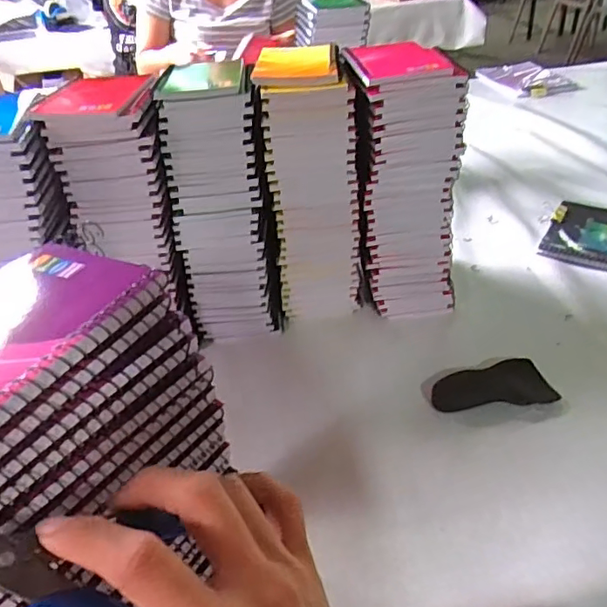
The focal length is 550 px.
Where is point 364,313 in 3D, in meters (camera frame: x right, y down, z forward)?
(0.072, 0.012, 0.658)

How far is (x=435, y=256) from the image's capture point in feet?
1.982

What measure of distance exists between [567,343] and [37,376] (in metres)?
0.540

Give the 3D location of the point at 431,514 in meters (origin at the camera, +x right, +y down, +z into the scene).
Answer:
(0.105, 0.172, 0.451)

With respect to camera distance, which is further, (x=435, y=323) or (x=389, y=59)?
(x=435, y=323)

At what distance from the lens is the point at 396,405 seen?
0.546m

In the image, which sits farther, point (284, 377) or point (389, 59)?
point (284, 377)

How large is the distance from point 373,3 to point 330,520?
7.533 ft

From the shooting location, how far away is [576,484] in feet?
1.486

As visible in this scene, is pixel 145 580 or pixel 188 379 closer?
pixel 145 580

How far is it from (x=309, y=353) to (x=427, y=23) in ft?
6.352

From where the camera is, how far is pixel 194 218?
21.84 inches

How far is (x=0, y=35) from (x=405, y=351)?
228.6cm

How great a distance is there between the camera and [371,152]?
1.726 feet

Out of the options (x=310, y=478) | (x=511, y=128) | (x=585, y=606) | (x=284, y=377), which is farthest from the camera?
(x=511, y=128)

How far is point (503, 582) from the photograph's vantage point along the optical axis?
40.1cm

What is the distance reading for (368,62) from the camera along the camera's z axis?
0.528 meters

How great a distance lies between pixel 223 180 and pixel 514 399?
35.4 cm

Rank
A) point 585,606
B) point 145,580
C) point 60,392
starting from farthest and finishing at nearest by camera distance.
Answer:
point 585,606 > point 60,392 > point 145,580

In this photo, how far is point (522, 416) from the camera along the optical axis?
20.24 inches

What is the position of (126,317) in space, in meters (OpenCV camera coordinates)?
(-0.073, 0.006, 0.226)

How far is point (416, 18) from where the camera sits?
2.118m

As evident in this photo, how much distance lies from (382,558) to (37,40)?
95.78 inches
